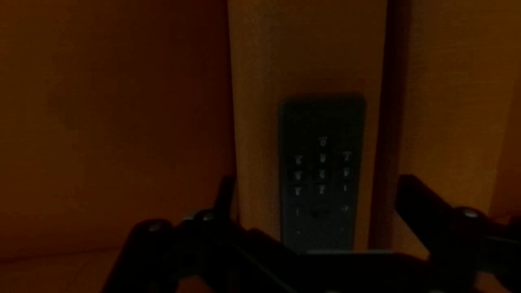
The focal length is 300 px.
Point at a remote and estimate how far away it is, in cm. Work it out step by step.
Pixel: (320, 122)
Edge pixels: (279, 173), (359, 173)
Size in the image = 359 - 279 = 80 px
Real size ≈ 4.8 cm
Depth = focal length * real size / size in the image = 300 * 4.8 / 80 = 18.0 cm
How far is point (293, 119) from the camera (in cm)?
16.6
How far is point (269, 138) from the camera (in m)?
0.179
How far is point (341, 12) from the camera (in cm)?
16.2
